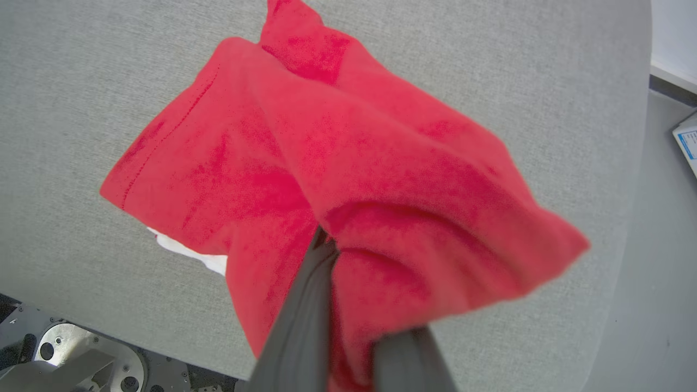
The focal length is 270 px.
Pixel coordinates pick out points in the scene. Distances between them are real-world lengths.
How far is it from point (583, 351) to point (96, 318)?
412 millimetres

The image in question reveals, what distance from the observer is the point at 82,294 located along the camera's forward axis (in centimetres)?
20.2

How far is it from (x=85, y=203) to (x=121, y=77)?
99 mm

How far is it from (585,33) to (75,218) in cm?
45.4

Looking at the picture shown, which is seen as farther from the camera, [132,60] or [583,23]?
[583,23]

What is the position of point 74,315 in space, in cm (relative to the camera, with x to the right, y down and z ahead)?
(-22.4, 10.1, 20.6)

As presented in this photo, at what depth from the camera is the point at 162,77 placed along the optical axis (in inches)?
7.62

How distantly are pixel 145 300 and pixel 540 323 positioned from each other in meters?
0.321

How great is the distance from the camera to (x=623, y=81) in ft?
0.743

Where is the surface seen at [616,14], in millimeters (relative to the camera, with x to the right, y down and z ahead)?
(260, -173, 237)

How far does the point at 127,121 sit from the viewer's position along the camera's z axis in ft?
0.629

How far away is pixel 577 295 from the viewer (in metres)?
0.220

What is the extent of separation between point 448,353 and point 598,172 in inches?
7.84

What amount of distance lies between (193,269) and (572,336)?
0.319 m

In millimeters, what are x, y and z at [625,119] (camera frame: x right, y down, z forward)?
(247, -66, 222)

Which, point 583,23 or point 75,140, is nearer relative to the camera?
point 75,140

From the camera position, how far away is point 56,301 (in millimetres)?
205

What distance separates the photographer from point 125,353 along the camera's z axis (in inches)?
15.38

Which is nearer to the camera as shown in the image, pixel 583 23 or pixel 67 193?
pixel 67 193

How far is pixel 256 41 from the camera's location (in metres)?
0.198

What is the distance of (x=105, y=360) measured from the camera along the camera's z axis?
15.10 inches
